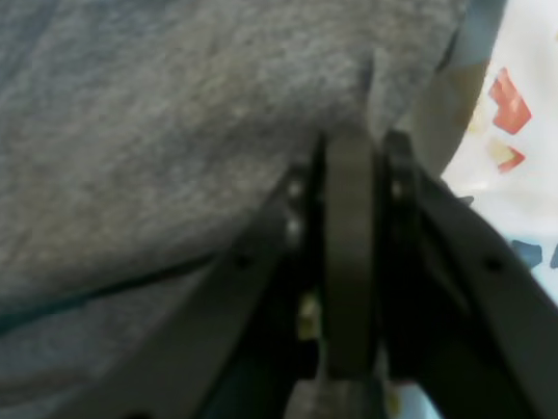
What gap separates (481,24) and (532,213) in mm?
50

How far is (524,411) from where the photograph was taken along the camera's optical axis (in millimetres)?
58

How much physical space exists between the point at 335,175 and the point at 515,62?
72mm

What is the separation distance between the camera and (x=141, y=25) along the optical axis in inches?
5.97

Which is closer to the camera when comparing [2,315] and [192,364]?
[192,364]

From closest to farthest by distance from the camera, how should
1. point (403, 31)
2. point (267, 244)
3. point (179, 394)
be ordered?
1. point (179, 394)
2. point (267, 244)
3. point (403, 31)

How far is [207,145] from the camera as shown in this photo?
5.64 inches

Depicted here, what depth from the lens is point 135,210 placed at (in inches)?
5.81

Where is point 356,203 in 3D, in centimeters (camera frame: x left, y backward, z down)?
(-1.3, -9.2, -0.1)

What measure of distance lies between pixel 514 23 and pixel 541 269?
63mm

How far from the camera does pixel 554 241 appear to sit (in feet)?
0.452

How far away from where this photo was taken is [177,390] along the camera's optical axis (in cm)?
6.5

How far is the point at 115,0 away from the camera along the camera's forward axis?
0.504 ft

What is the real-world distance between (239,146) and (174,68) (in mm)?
26

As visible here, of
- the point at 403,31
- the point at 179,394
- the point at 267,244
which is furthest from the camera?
the point at 403,31

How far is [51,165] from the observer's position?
0.157 m

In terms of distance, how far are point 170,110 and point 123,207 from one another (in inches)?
1.05

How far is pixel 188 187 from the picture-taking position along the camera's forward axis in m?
0.144

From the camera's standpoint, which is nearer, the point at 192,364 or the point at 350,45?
the point at 192,364

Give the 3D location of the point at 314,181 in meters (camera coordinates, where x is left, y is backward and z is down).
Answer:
(-0.007, -0.102, -0.005)

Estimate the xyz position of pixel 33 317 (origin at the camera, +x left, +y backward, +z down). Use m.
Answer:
(0.063, -0.161, 0.029)

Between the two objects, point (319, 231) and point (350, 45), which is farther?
point (350, 45)

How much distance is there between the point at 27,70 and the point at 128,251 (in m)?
0.057
